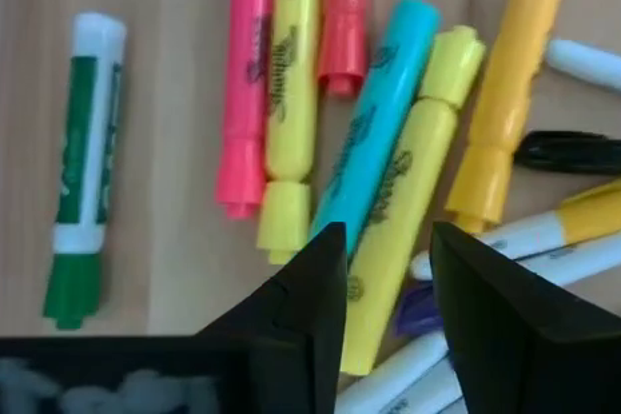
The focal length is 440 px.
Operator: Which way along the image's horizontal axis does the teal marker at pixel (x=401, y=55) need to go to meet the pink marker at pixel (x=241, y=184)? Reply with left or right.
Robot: Left
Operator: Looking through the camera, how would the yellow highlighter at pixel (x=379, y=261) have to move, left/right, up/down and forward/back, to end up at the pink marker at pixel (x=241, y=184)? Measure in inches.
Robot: 1.9in to the left, then 1.0in up, then 0.4in forward
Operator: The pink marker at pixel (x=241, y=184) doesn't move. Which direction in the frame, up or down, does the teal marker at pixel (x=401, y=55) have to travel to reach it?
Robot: Down
